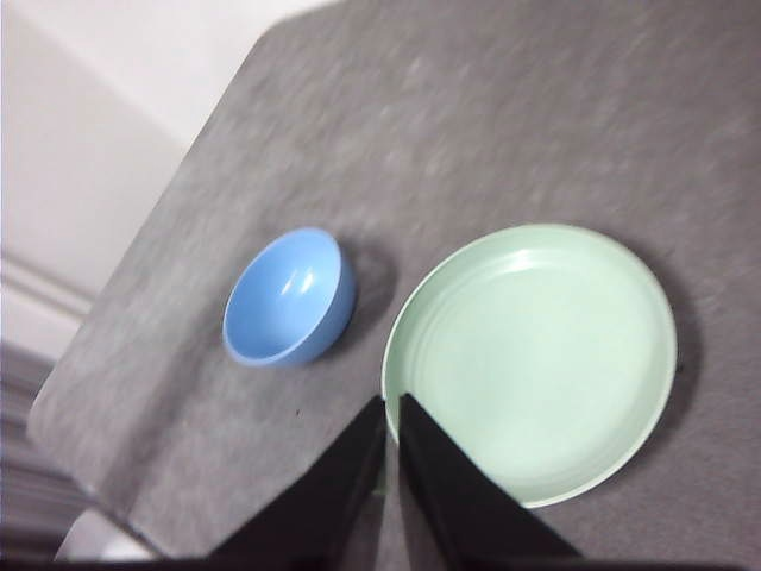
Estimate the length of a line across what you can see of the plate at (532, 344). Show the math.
True size ≈ 19.1 cm
Edges: (412, 292), (657, 418)
Apparent size = sqrt((657 - 412)^2 + (418 - 292)^2) = 276 px
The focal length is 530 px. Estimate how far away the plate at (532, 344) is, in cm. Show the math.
Depth = focal length * true size / apparent size = 530 * 19.1 / 276 = 36.7 cm
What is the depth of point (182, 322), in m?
0.64
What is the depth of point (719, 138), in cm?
37.8
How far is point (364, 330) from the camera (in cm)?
47.3
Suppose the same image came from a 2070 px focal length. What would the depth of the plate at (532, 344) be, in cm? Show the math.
Depth = focal length * true size / apparent size = 2070 * 19.1 / 276 = 143.2 cm
